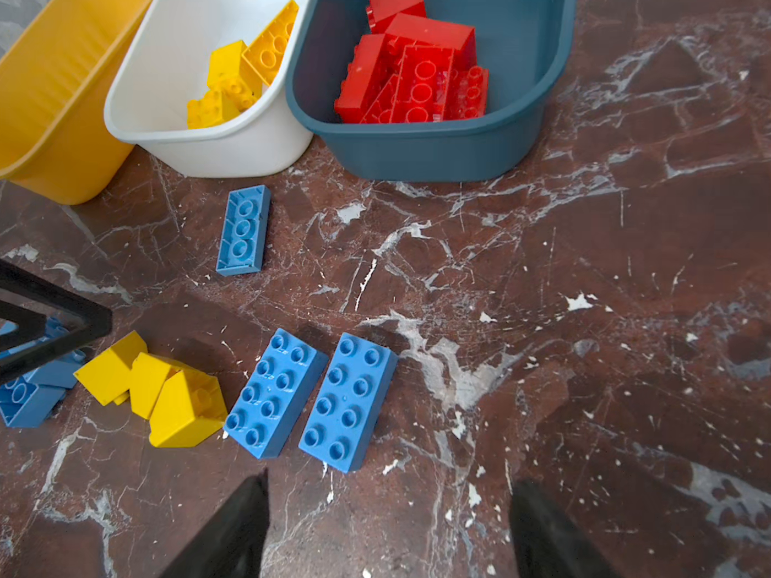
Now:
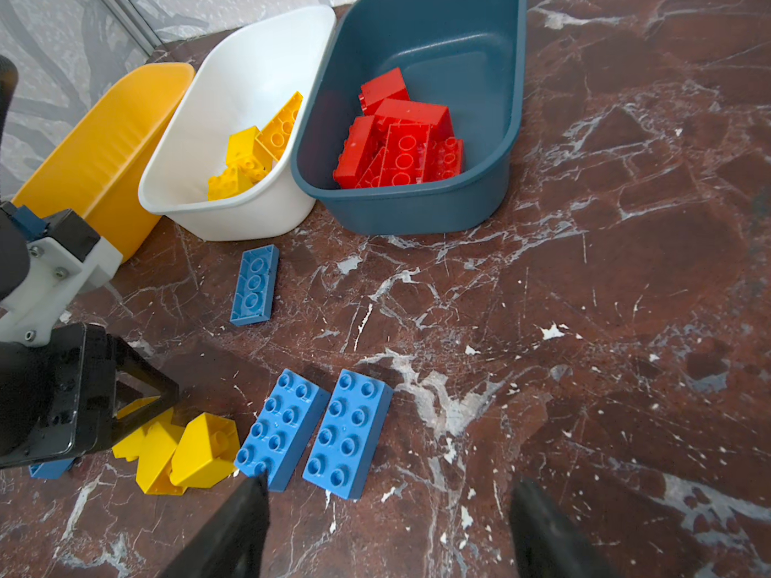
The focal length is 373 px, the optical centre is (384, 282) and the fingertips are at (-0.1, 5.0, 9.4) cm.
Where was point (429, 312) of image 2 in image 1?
[440, 272]
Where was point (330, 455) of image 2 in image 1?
[329, 426]
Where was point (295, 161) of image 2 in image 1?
[290, 86]
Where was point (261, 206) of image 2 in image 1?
[249, 139]
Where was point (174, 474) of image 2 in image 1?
[153, 434]
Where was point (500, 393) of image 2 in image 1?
[517, 366]
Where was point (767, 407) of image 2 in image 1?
out of view
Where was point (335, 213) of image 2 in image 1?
[335, 152]
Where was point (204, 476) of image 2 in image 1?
[187, 435]
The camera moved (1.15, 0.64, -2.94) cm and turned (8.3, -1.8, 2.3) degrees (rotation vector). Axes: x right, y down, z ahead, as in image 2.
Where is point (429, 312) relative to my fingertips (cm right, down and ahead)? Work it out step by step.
Same point in image 1: (440, 272)
Lens distortion: small
Without the rotation = (440, 272) rotated by (-8.3, 1.8, -2.3) degrees = (453, 324)
Shift in x = 453 - 429 = 24 px
Pixels from centre = 453 - 384 = 69 px
Depth = (focal length * move right - pixels from centre * move ahead) / shift = (373 * 1.15 - 69 * (-2.94)) / 24 = (428.95 - (-202.86)) / 24 = 631.81 / 24 = 26.3 cm
Right of the camera = (x - centre x) * depth / focal length = (429 - 384) * 26.3 / 373 = 3.2 cm
Down from the camera = (y - centre y) * depth / focal length = (312 - 282) * 26.3 / 373 = 2.1 cm
Offset = (right, down, depth) - fingertips = (3.2, 2.1, 26.3) - (-0.1, 5.0, 9.4) = (3.3, -2.9, 16.9) cm
Between the fingers? no
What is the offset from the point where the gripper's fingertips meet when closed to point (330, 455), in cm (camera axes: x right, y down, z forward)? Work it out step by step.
Same point in image 1: (329, 426)
Lens distortion: small
Without the rotation = (329, 426) rotated by (-8.3, 1.8, -2.3) degrees = (345, 494)
Shift in y = 494 - 455 = 39 px
Pixels from centre = 494 - 282 = 212 px
Depth = (focal length * move down - pixels from centre * move ahead) / shift = (373 * 0.64 - 212 * (-2.94)) / 39 = (238.72 - (-623.28)) / 39 = 862 / 39 = 22.1 cm
Right of the camera: about -3.2 cm
Down from the camera: about 9.6 cm
Offset = (right, down, depth) - fingertips = (-3.2, 9.6, 22.1) - (-0.1, 5.0, 9.4) = (-3.1, 4.6, 12.7) cm
Between the fingers? no
